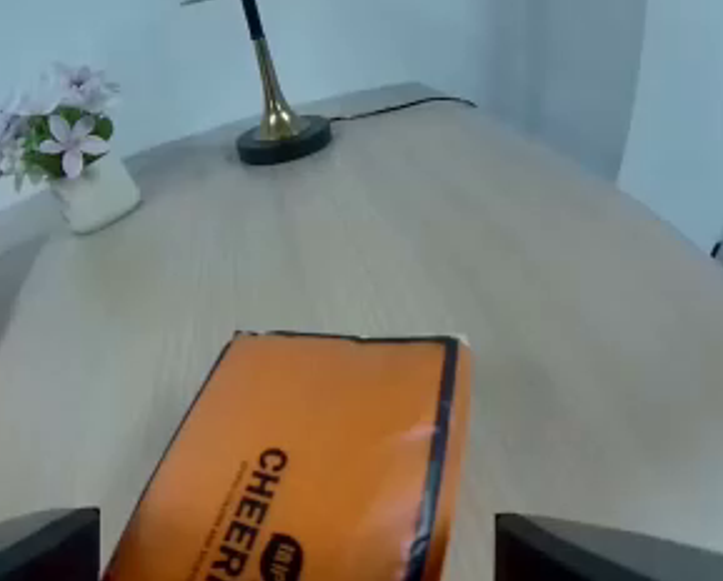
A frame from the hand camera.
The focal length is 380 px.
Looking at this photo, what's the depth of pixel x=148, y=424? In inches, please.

6.8 inches.

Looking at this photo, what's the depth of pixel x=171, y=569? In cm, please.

8.0 centimeters.

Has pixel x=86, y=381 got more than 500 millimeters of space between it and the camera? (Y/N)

N.

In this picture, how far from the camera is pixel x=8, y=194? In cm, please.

57.0 centimeters.

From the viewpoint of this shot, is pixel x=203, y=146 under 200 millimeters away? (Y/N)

N.

